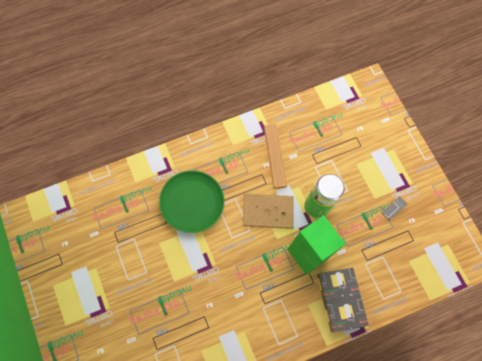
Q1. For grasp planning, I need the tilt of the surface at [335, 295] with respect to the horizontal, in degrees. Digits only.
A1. 0

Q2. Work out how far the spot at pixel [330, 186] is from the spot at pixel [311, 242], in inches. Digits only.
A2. 4.8

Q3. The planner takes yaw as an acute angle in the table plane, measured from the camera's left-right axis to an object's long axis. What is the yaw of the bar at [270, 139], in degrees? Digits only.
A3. 83

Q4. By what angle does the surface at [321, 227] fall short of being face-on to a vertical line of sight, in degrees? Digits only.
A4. 0

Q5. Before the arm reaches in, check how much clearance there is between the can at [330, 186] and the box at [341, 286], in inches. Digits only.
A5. 4.5

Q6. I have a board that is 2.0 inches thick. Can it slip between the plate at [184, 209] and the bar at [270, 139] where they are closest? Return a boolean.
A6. true

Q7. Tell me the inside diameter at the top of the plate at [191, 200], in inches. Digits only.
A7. 5.1

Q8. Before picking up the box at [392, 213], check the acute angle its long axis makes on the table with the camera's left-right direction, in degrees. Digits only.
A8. 42

